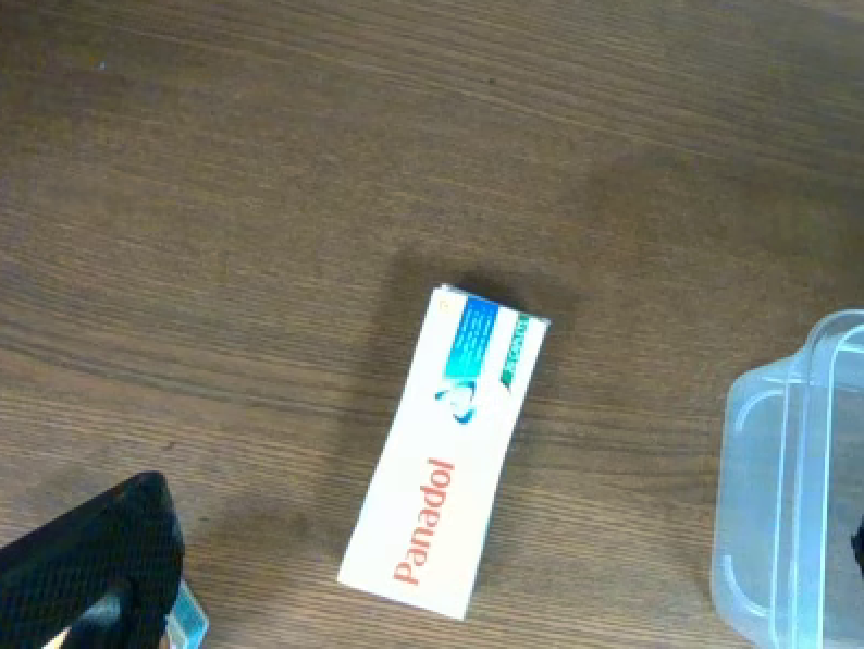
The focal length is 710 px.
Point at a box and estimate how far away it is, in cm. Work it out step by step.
Location: (445, 451)
Edges: (399, 603), (491, 300)
Span in pixels = √((491 - 399)² + (603 - 300)²) = 317 px
Real span ≈ 12.2 cm
Depth = focal length × real span / span in pixels = 710 × 12.2 / 317 = 27.3 cm
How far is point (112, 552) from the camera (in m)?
0.08
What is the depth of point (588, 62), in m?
0.37
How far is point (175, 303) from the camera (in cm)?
30.9
